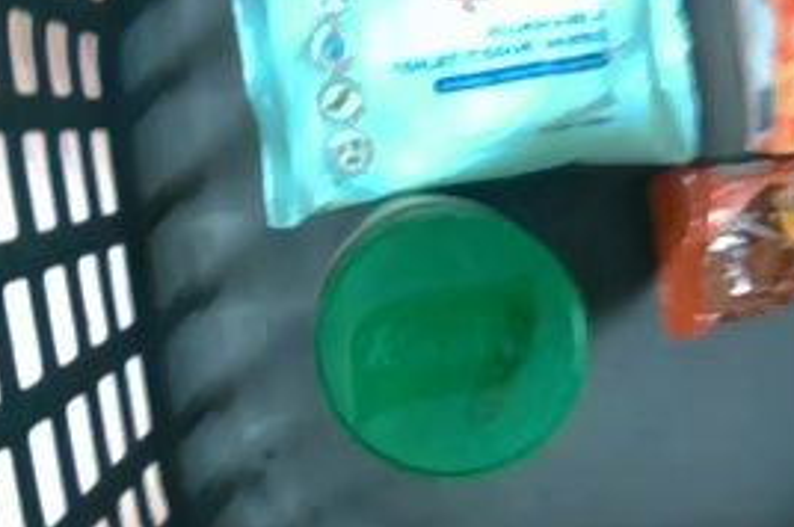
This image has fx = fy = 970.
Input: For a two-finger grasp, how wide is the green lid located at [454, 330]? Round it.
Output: 6 centimeters
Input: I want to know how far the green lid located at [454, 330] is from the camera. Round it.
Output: 23 centimeters
